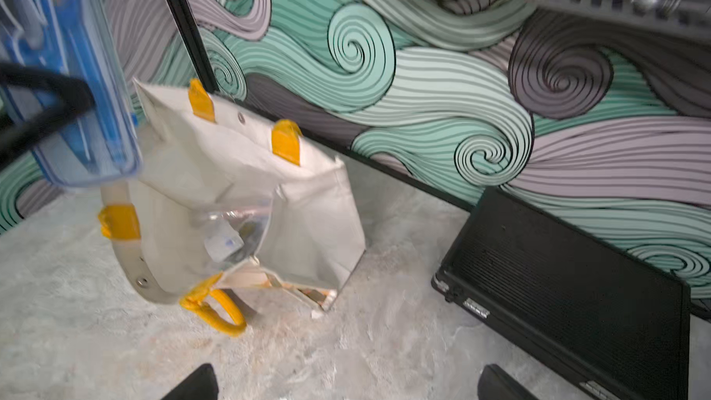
Operator: From the camera's view, does the yellow handle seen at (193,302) add to the count of things on the gripper's left side?
Robot: yes
Operator: If this photo were flipped left-to-right, on which side would the yellow handle appear, left or right?
Robot: right
